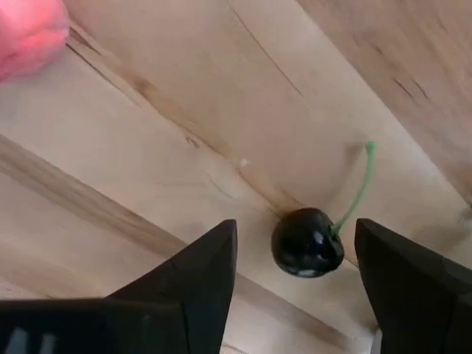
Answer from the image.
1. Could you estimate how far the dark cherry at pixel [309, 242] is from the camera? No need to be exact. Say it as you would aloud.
eleven centimetres
